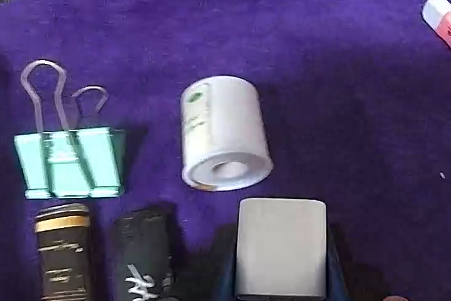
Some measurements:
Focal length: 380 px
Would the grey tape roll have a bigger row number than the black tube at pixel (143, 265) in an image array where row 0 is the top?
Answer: no
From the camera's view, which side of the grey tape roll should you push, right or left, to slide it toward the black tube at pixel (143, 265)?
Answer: right
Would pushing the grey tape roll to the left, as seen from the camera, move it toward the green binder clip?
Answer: yes
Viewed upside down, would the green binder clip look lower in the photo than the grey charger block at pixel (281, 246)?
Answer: yes
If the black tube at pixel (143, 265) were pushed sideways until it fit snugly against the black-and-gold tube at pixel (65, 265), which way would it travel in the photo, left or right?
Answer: left
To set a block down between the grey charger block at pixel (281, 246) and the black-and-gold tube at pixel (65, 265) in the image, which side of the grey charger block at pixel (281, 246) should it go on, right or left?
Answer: left
